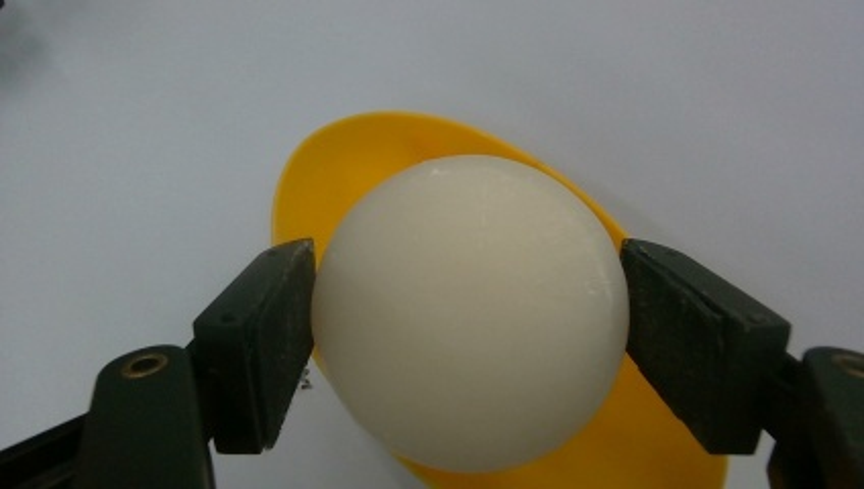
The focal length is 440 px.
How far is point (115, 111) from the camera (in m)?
0.21
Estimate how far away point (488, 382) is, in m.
0.08
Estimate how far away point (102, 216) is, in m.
0.20
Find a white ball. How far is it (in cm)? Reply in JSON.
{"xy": [469, 302], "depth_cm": 7.8}
